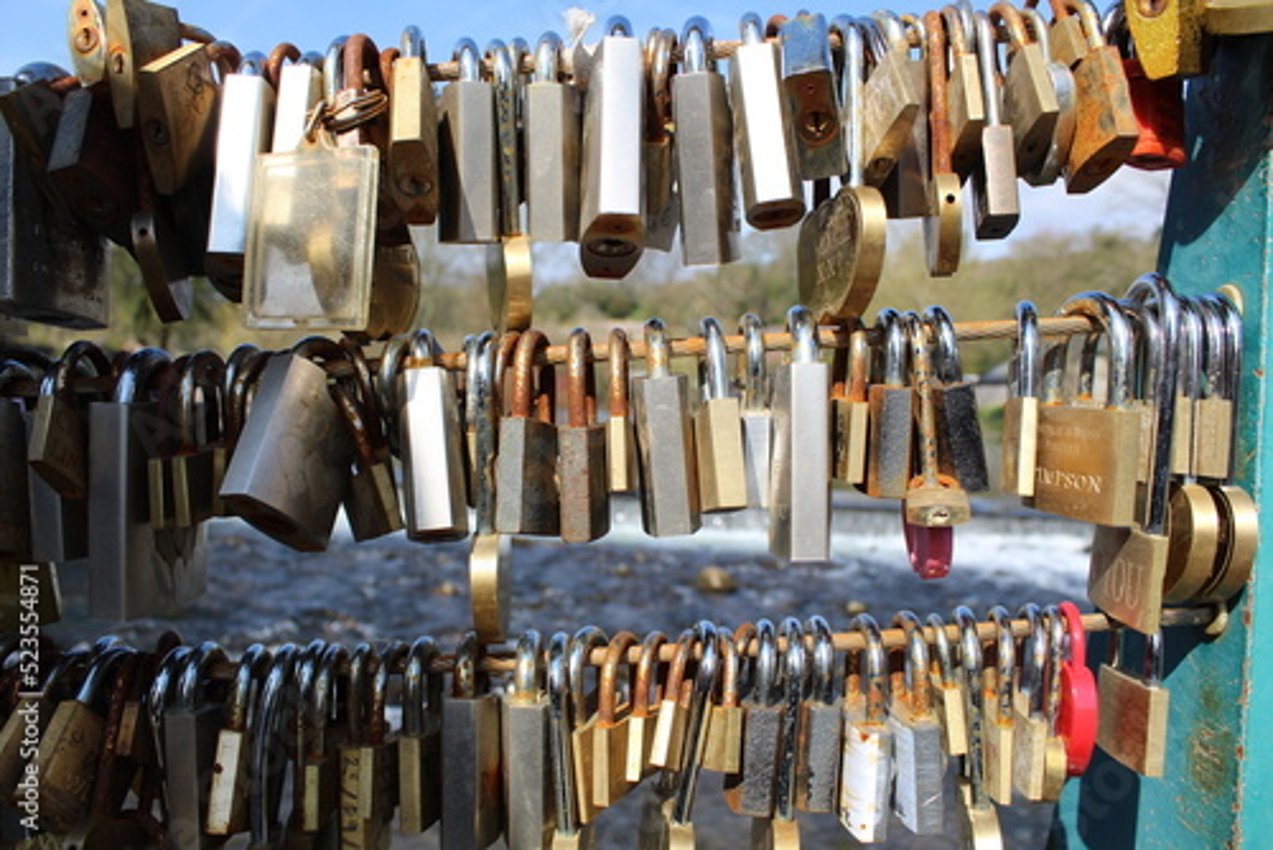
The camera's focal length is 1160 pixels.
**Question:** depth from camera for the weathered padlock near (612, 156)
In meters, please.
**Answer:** about 0.36 m

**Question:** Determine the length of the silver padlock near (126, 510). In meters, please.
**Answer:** about 0.08 m

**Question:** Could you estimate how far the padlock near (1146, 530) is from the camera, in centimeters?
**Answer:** about 38 cm

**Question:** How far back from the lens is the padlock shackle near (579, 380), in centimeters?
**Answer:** about 38 cm

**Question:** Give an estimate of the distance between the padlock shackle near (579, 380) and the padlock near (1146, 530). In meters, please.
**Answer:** about 0.19 m

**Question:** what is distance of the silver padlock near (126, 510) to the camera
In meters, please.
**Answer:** about 0.38 m

